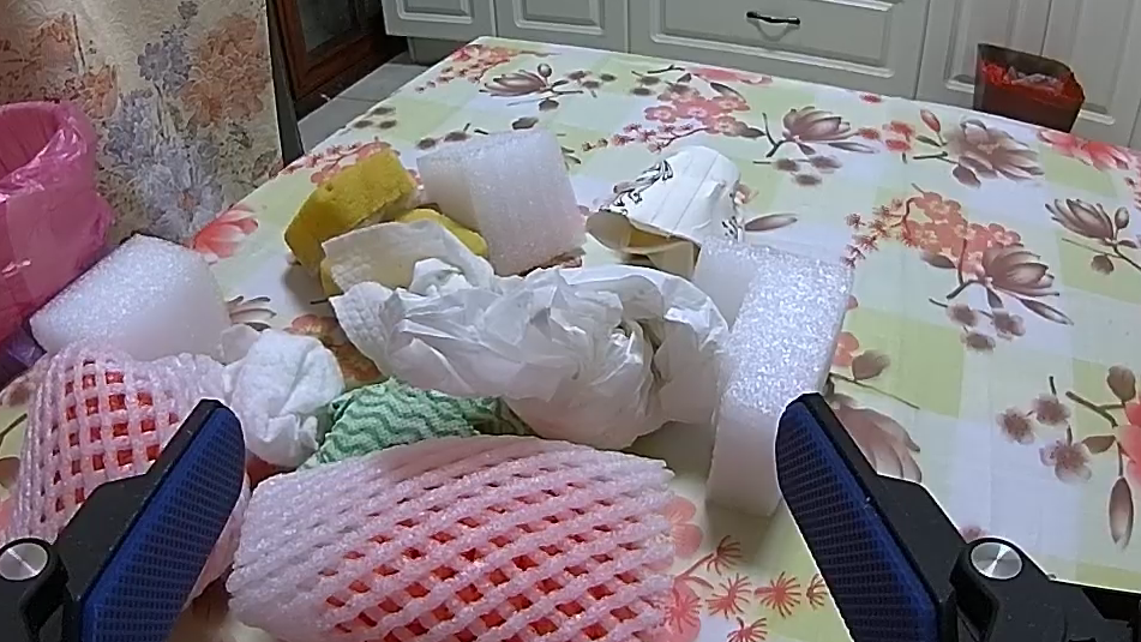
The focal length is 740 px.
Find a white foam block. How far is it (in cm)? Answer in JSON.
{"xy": [150, 295], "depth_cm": 26.6}
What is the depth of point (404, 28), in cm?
212.2
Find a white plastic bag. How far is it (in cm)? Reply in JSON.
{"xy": [604, 355], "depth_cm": 23.3}
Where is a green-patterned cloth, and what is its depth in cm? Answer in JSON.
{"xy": [384, 415], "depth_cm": 24.2}
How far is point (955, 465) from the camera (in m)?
0.231
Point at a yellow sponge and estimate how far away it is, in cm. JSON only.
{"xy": [371, 187], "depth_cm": 33.4}
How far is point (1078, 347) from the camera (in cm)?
26.6
